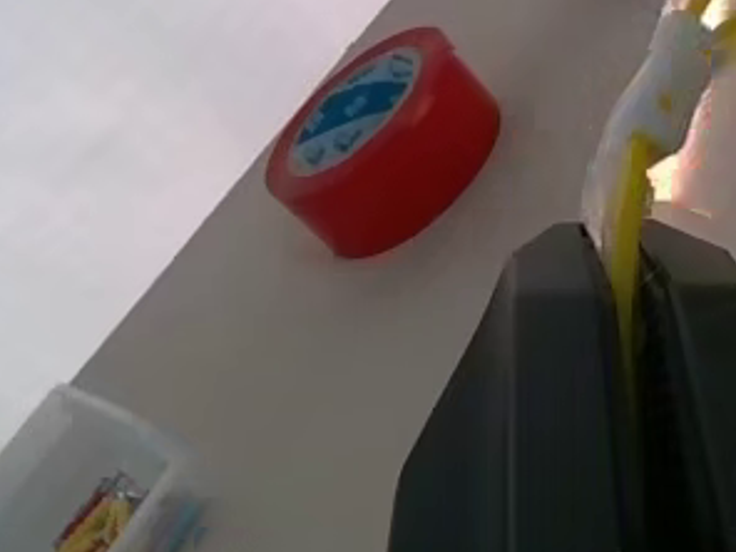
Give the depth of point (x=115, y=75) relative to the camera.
79.9 centimeters
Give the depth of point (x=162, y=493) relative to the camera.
41.2 centimeters
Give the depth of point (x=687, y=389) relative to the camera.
6.6 centimeters
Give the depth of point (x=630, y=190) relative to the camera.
8.4 centimeters
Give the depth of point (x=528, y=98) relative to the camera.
46.7 centimeters
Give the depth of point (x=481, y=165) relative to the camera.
45.5 centimeters
